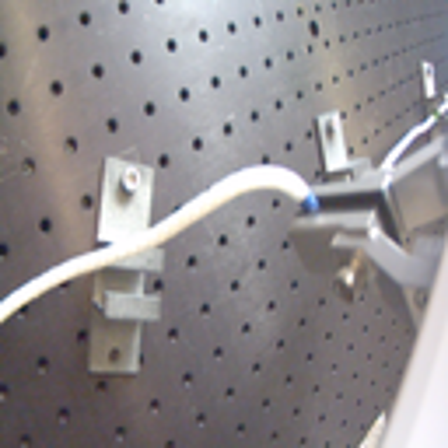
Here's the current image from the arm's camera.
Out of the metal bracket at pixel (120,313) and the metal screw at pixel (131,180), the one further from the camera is the metal screw.
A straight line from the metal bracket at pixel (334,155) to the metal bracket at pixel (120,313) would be two hundred millimetres long.
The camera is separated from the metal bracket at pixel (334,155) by two hundred ninety-one millimetres.
